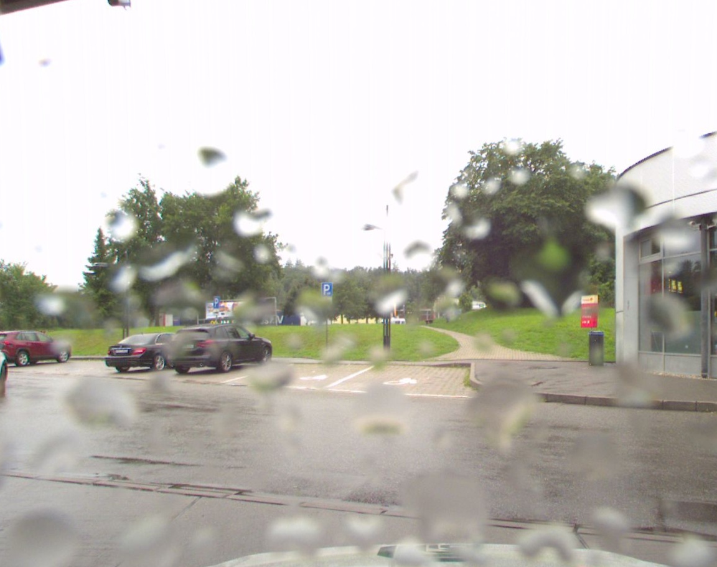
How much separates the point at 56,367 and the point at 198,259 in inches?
1292

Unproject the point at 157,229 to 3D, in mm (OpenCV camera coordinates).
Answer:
(-17535, -4633, 56228)

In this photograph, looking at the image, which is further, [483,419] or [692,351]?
[692,351]

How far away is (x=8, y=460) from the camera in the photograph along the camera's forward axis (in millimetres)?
7321

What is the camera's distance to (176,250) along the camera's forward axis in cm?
5482

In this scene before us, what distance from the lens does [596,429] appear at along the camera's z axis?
25.8ft

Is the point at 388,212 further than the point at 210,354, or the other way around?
the point at 388,212

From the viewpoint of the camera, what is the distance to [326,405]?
11.5 m

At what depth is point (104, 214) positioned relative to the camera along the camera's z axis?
5792cm

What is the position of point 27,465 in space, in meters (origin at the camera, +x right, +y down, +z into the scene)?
(-3.67, 2.02, 7.10)

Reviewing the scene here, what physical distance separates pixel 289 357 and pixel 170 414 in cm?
1527

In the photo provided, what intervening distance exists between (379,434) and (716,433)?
14.5 feet

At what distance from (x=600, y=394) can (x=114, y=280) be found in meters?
46.8

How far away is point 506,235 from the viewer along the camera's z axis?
146 ft

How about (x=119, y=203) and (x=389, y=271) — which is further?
(x=119, y=203)

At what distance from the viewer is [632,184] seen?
15.6 metres

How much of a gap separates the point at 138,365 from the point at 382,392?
12.5 m

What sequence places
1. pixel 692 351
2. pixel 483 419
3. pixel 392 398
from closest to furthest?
1. pixel 483 419
2. pixel 392 398
3. pixel 692 351

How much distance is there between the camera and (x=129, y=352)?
73.2 feet

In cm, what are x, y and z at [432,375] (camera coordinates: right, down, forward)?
(215, 256, 1676)

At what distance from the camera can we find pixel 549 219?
134 feet

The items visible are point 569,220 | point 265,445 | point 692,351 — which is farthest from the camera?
point 569,220

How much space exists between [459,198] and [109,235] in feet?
103
